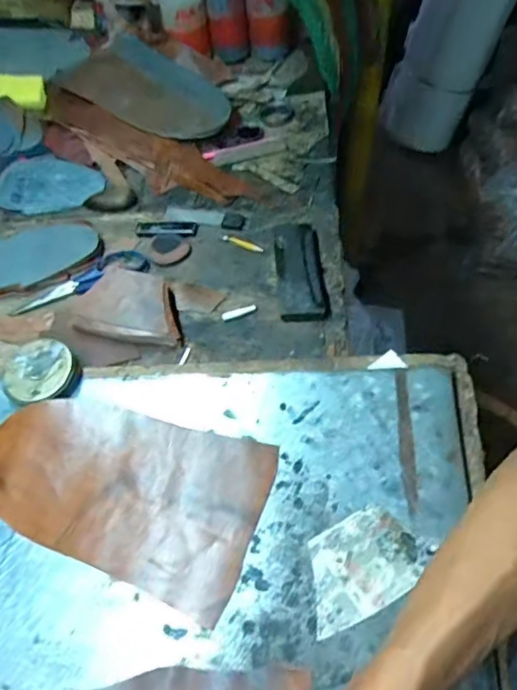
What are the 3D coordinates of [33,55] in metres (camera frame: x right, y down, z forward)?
(-0.391, -0.503, 0.926)

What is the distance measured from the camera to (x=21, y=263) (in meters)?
0.697

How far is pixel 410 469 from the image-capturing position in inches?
18.89

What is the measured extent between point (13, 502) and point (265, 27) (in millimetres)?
845

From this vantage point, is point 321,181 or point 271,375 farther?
point 321,181

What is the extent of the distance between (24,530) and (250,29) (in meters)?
0.868

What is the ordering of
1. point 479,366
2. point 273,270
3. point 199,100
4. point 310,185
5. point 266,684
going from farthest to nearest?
point 479,366 > point 199,100 > point 310,185 > point 273,270 > point 266,684

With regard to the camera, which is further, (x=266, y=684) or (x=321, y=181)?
(x=321, y=181)

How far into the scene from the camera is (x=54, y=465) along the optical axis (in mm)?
525

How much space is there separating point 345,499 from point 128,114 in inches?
26.74

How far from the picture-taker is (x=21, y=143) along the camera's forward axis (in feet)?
2.898

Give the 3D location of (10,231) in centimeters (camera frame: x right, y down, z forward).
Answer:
(-34.6, -15.8, 74.5)

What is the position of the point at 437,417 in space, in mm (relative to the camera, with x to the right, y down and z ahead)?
(168, 67, 500)

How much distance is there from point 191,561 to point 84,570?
0.312 feet

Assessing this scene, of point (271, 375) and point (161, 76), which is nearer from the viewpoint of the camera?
point (271, 375)

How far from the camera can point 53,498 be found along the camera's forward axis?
0.507 m

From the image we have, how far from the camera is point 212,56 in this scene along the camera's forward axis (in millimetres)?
920

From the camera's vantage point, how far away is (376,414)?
51.1 centimetres

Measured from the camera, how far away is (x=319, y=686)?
1.322ft

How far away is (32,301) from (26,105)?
1.419ft

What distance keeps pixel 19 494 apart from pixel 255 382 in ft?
0.823

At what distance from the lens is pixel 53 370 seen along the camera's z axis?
56.1 centimetres

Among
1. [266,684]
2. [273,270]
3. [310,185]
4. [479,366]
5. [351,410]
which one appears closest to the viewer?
[266,684]
